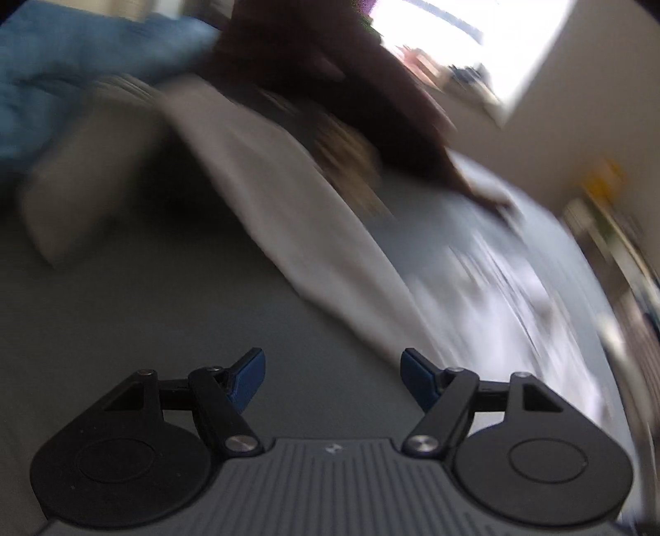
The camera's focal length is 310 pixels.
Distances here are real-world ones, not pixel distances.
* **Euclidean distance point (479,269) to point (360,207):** 9.4 inches
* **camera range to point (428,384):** 4.4 inches
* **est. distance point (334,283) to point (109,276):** 10.0 inches
